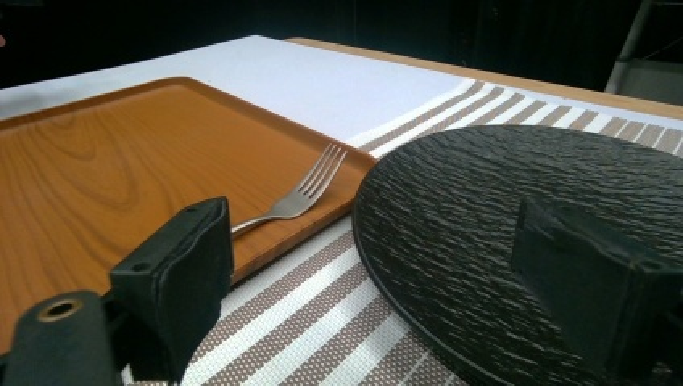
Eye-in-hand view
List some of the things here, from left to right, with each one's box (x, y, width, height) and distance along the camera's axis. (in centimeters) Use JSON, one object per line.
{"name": "brown wooden tray", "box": [0, 79, 375, 273], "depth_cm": 27.5}
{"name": "striped placemat", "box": [184, 80, 499, 306], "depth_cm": 16.6}
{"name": "silver fork", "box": [232, 145, 114, 93], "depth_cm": 23.2}
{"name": "black round plate", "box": [353, 127, 330, 257], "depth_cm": 19.6}

